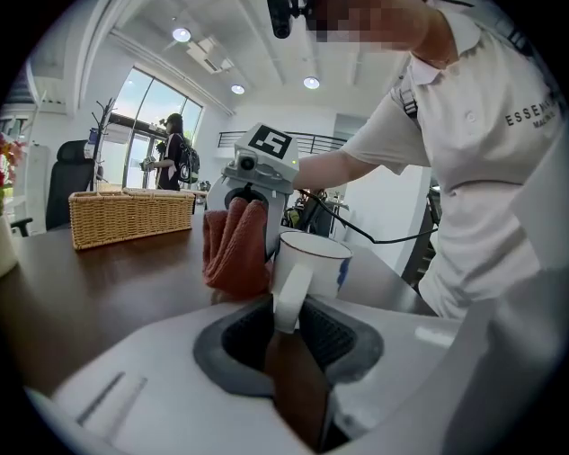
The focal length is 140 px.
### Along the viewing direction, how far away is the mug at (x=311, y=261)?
Estimated at 4.6 inches.

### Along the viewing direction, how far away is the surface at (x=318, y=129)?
Estimated at 173.7 inches.

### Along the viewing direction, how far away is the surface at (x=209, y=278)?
Estimated at 3.9 inches.

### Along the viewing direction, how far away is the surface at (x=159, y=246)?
Estimated at 8.8 inches.

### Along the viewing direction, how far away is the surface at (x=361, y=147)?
Estimated at 10.6 inches.

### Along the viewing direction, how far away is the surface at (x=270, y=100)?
Estimated at 175.0 inches.

